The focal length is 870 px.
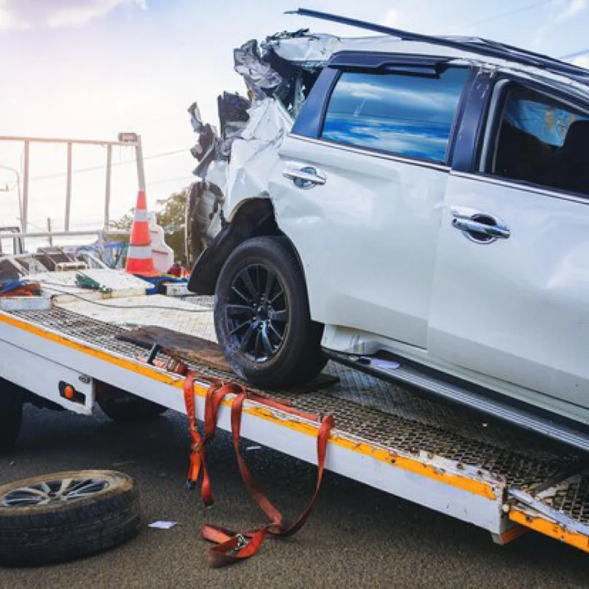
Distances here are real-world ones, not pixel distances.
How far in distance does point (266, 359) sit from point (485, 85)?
167 cm

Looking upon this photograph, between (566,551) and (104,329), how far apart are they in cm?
304

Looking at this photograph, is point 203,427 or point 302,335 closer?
point 302,335

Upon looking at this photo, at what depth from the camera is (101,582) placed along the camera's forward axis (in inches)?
145

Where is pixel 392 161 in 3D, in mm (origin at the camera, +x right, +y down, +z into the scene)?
(421, -572, 3734)

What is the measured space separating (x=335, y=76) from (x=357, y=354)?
1.36 metres

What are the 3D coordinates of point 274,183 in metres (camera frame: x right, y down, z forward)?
(-0.10, -0.55, 4.27)

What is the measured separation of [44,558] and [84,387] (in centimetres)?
135

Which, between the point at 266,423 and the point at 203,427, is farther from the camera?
the point at 203,427

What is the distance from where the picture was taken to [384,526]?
13.9ft

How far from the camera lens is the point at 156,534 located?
13.8 feet

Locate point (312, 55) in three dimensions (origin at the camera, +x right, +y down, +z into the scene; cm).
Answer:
(11, -148, 540)

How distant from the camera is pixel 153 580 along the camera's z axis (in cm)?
368

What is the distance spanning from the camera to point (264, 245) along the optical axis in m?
4.29

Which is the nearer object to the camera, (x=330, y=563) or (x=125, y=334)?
(x=330, y=563)

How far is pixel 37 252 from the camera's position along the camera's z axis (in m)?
8.16

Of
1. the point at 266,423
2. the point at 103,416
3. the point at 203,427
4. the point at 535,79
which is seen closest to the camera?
the point at 535,79

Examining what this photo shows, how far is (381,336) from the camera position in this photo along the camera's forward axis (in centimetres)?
382

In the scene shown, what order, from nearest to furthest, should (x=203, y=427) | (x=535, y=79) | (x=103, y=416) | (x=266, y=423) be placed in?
(x=535, y=79), (x=266, y=423), (x=203, y=427), (x=103, y=416)

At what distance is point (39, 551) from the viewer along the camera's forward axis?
383cm

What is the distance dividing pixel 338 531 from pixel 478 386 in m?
1.16

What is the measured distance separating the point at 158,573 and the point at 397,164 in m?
2.03

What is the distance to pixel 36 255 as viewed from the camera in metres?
8.09
